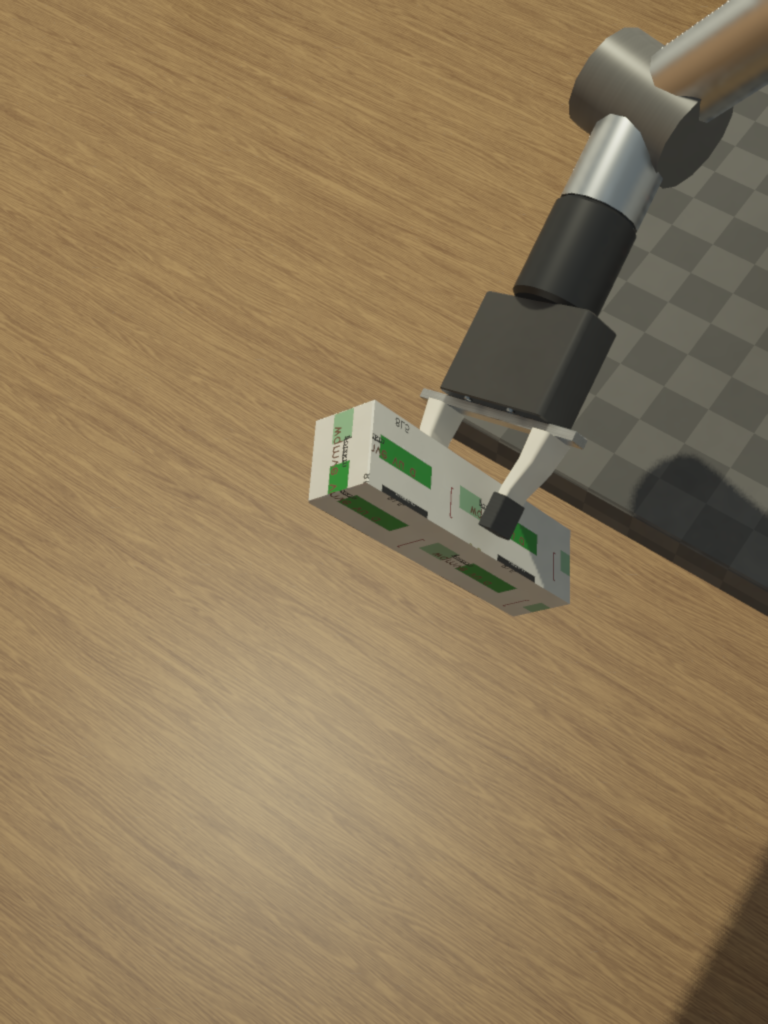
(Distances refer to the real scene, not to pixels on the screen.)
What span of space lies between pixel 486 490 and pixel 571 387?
7.4 cm

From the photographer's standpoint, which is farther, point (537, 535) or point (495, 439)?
point (495, 439)

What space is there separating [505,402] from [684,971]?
1.01m

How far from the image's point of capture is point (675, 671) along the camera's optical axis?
1705 mm

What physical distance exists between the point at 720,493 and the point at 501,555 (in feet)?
0.76

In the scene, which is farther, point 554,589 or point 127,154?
point 127,154

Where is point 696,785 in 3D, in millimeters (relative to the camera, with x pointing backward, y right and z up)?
(-1625, 379, -332)

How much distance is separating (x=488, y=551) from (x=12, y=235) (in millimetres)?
1580

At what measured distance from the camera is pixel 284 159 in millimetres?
2194

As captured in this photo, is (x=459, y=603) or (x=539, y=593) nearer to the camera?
(x=539, y=593)

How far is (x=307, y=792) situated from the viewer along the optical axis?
5.308ft

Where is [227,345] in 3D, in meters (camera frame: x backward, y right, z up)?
(-1.986, -0.232, 0.247)

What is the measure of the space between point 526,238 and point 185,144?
0.59m

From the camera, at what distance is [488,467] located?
6.139ft

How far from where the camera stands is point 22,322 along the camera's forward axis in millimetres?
2007

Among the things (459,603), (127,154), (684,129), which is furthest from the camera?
(127,154)

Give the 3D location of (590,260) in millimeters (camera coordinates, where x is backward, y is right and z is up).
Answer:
(-733, 113, 138)

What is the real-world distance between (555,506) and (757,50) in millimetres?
1168

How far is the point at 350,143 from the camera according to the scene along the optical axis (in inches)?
87.18

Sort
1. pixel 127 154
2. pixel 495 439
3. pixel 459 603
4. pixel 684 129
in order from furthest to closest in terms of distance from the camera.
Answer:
pixel 127 154 → pixel 459 603 → pixel 495 439 → pixel 684 129

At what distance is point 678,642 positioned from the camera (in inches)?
68.01

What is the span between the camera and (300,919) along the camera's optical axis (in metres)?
1.54

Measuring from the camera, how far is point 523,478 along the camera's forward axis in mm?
713
